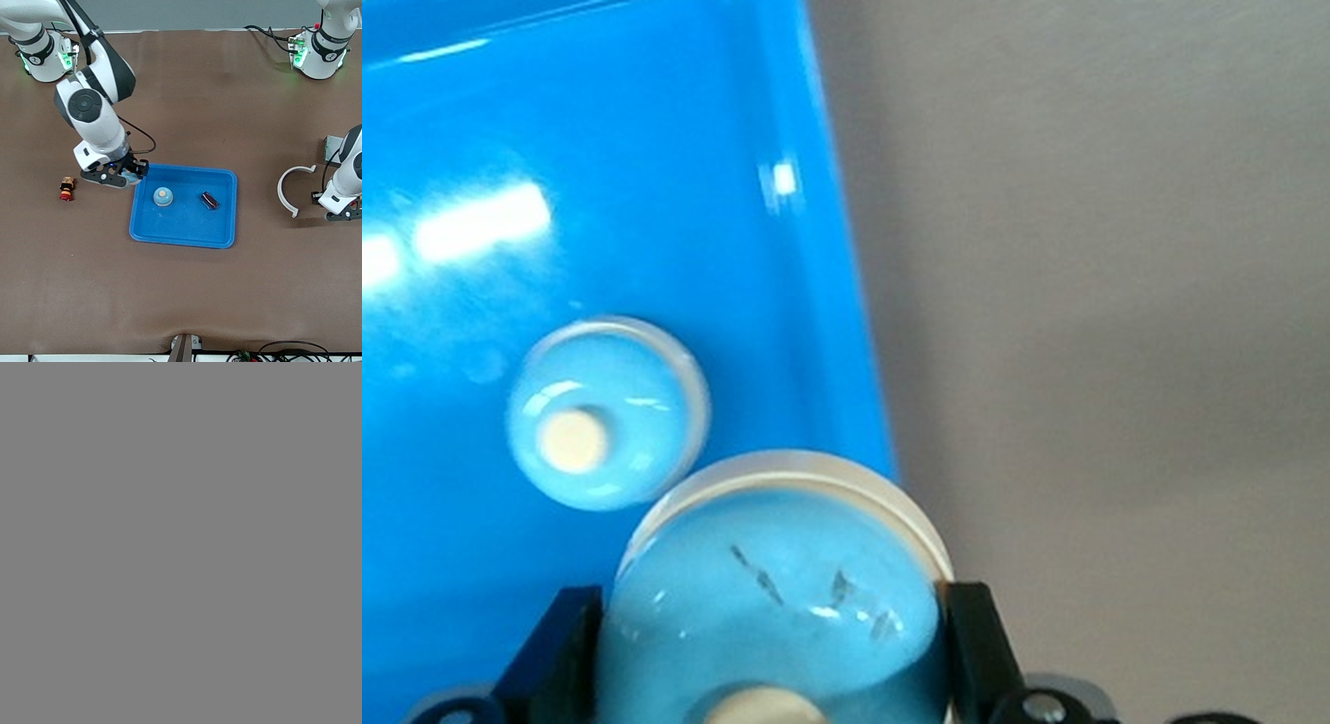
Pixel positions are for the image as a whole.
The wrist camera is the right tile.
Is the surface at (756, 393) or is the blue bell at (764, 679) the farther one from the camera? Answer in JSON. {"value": "surface at (756, 393)"}
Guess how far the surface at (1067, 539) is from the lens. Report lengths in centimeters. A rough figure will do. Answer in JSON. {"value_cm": 31}
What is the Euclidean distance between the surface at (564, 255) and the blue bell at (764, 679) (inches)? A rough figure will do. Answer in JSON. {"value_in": 8}
